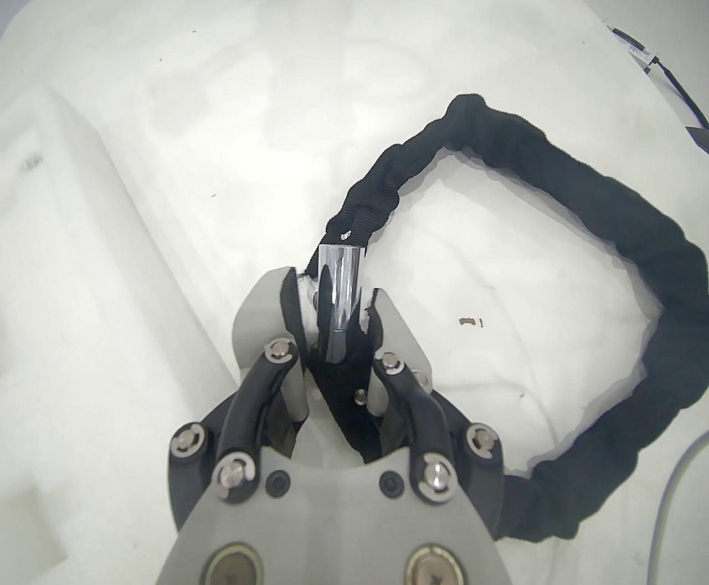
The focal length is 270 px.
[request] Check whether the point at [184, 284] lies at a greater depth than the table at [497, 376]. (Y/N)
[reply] Y
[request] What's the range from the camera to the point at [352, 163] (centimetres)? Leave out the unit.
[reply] 16.8
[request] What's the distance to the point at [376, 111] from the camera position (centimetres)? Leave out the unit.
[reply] 17.7
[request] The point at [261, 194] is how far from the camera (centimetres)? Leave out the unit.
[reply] 16.7
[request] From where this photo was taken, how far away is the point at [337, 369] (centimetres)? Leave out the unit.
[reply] 11.0
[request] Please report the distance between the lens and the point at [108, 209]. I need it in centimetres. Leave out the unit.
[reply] 14.0
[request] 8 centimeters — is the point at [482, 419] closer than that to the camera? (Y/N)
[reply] N
